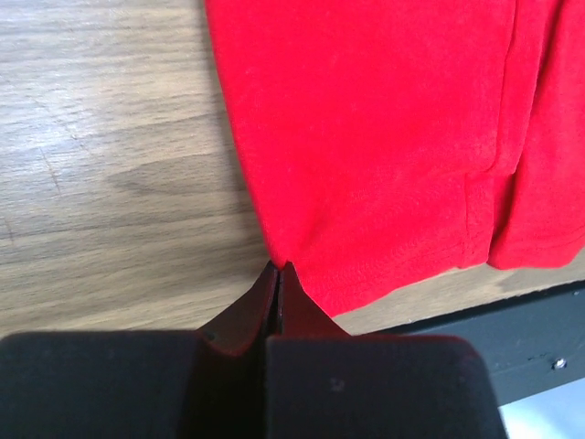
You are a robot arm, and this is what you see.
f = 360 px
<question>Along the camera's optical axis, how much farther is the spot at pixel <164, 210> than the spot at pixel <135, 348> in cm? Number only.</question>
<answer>10.1</answer>
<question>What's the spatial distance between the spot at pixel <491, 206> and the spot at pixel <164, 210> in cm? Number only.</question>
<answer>14.8</answer>
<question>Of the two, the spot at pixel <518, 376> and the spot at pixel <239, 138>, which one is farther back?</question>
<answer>spot at pixel <518, 376></answer>
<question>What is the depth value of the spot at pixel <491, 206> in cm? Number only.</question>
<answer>17.1</answer>
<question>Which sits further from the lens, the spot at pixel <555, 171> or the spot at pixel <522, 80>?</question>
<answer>spot at pixel <555, 171></answer>
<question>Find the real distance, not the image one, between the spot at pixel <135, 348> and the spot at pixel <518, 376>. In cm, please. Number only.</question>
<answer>34.7</answer>
